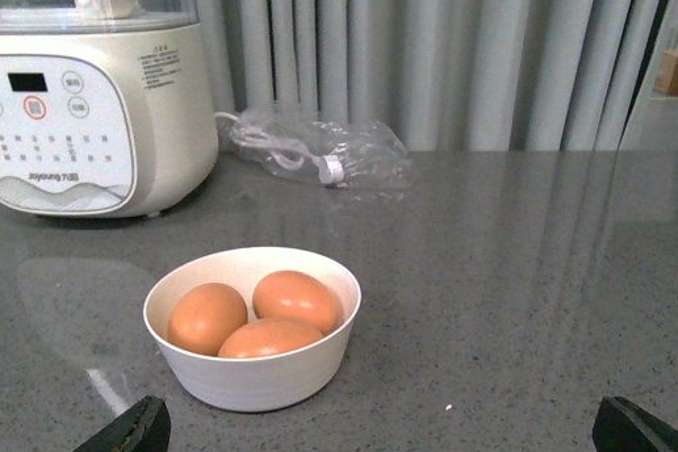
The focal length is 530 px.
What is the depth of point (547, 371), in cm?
29.8
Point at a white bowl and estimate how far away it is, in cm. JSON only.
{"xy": [247, 385], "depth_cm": 24.8}
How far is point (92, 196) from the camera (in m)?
0.44
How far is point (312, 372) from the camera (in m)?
0.26
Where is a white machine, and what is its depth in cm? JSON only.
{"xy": [82, 96], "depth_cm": 40.2}
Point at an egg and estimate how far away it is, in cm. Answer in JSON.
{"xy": [285, 293], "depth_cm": 29.8}
